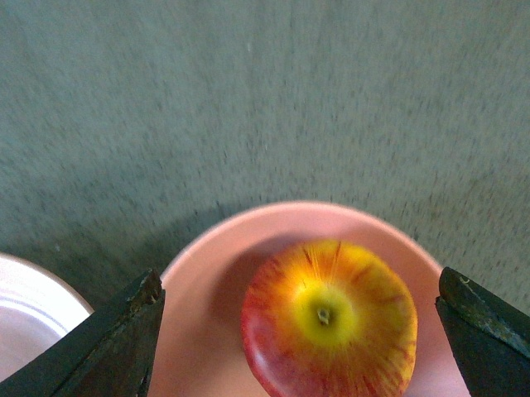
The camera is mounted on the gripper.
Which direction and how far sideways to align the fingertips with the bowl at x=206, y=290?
1.4 inches to the left.
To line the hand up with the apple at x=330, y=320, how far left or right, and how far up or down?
0.5 inches to the right, 0.9 inches down.
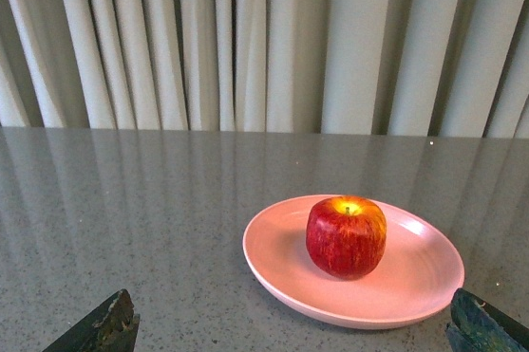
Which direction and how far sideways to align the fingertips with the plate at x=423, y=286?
5.5 inches to the right.
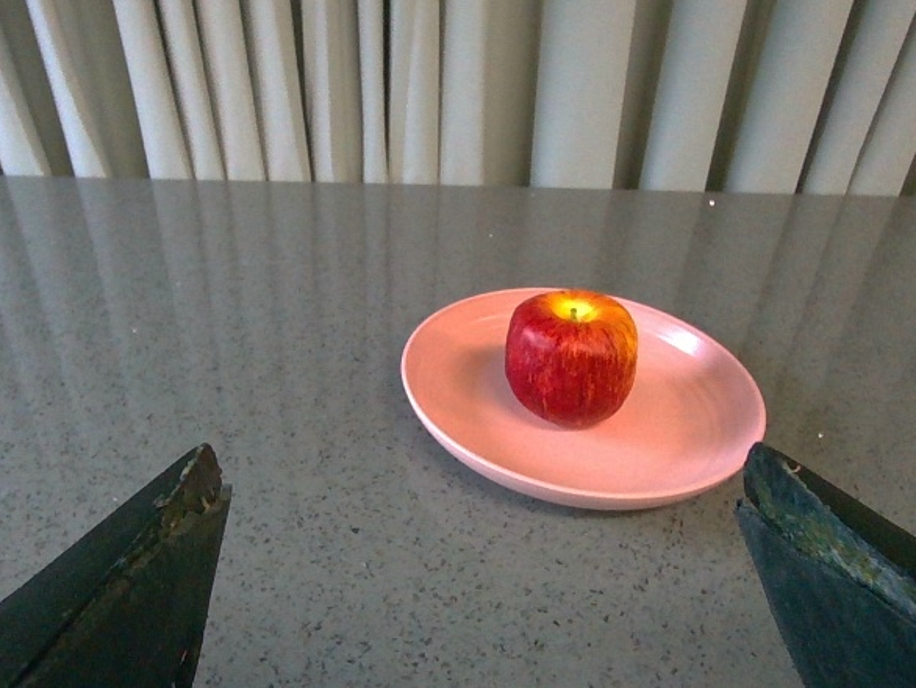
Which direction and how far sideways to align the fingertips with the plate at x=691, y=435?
5.5 inches to the right.
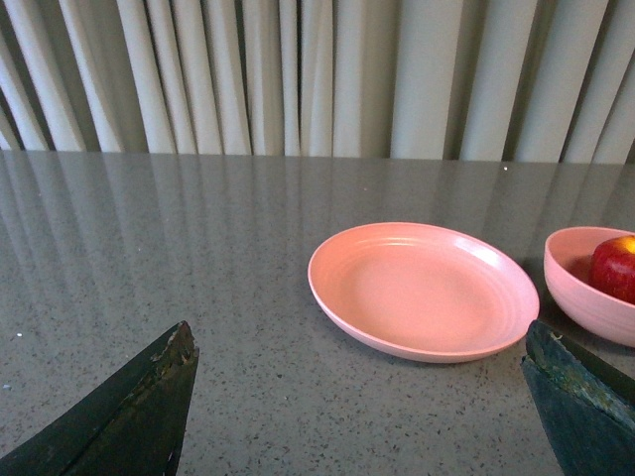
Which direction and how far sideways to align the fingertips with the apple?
9.1 inches to the right.
